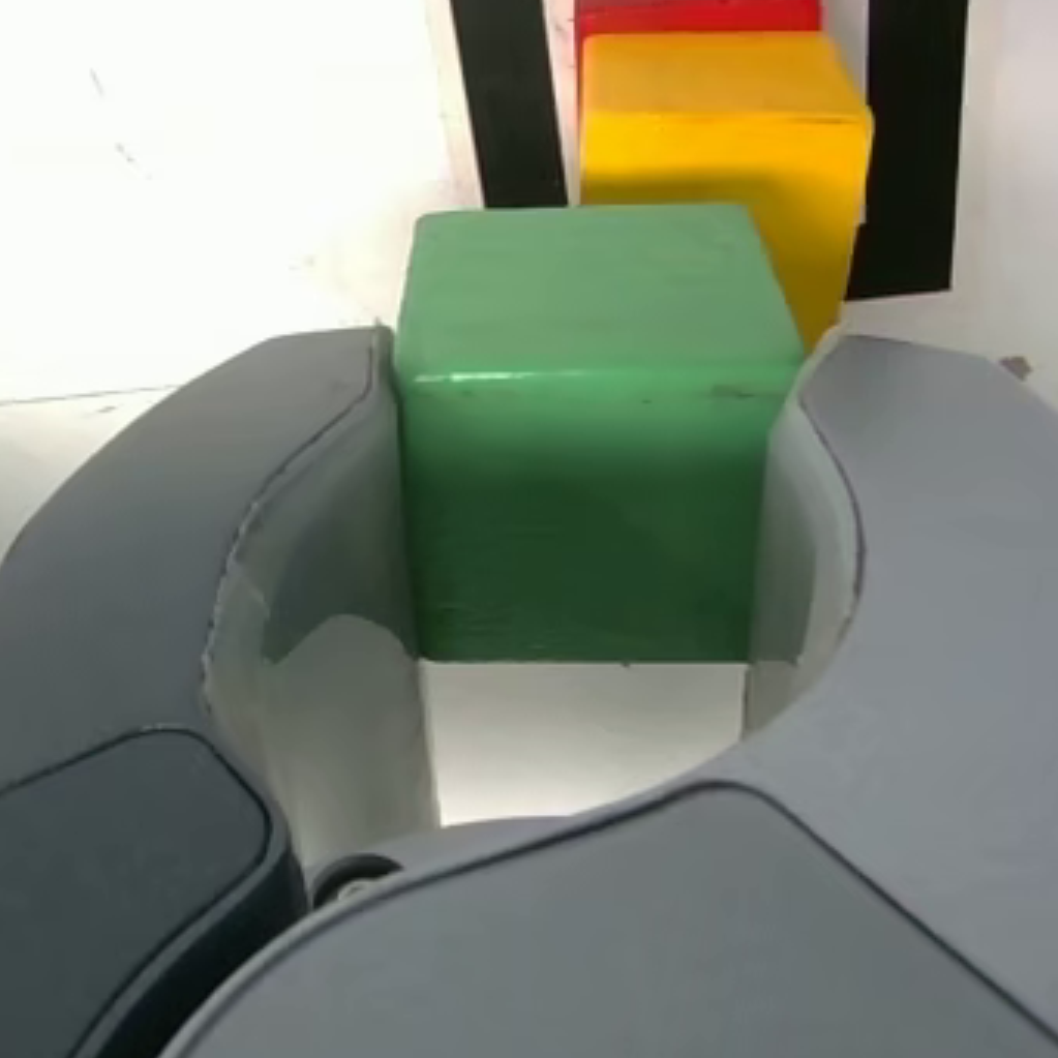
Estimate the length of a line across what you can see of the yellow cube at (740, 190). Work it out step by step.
Physical size: about 3.9 cm
Edge pixels: (581, 190), (864, 190)
Size in the image = 864 - 581 = 283 px
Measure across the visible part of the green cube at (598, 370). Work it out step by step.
Physical size: about 5.1 cm
Edge pixels: (598, 209), (598, 659)
Size in the image = 659 - 209 = 450 px
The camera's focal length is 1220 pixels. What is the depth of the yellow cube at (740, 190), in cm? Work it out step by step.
Depth = focal length * physical size / size in the image = 1220 * 3.9 / 283 = 16.8 cm
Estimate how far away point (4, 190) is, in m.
0.276
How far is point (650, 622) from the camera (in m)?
0.121
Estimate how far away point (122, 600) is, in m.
0.086
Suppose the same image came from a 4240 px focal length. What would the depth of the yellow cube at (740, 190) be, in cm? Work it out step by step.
Depth = focal length * physical size / size in the image = 4240 * 3.9 / 283 = 58.4 cm
